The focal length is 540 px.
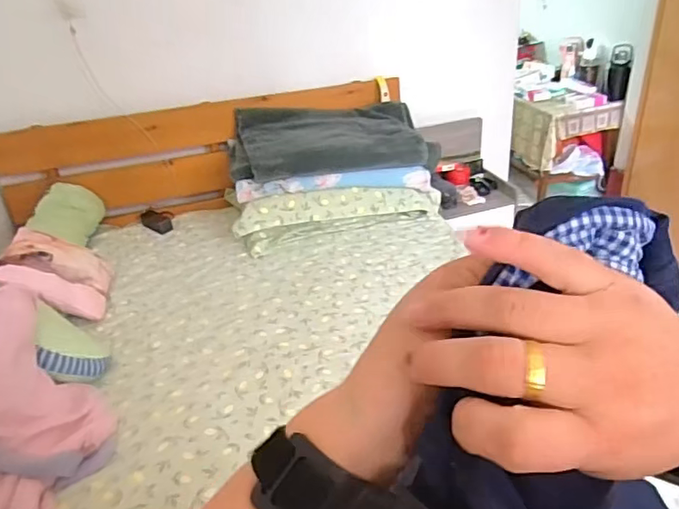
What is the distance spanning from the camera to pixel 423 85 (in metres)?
2.347

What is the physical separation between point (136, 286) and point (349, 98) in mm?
1015

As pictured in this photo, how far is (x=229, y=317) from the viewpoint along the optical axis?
4.878 feet

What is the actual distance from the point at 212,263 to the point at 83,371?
55.4 centimetres

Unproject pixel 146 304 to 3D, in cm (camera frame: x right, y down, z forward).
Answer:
(-54.9, 14.3, 154.2)

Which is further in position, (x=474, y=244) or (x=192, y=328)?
(x=192, y=328)

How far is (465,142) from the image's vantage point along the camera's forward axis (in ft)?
7.545

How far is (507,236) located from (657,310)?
0.070 meters

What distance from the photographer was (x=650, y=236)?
262 mm

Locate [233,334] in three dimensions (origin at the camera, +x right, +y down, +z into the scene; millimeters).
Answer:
(-275, 209, 1407)

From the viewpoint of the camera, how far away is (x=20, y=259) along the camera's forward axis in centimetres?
140.3

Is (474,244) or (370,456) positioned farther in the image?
(370,456)

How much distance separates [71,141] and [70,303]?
0.676 meters

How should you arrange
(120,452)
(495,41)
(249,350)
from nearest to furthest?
(120,452), (249,350), (495,41)

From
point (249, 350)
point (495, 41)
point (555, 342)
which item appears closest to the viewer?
point (555, 342)

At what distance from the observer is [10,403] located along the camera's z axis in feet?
3.360

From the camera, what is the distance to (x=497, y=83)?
2.239 metres

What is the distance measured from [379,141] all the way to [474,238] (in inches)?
66.37

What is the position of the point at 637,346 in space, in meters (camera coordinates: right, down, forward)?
(0.113, 0.035, 0.203)

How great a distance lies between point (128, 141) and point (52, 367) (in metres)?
1.006

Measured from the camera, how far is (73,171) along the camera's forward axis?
6.205ft

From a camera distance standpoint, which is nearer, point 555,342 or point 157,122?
point 555,342

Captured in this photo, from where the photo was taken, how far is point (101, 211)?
192.4cm
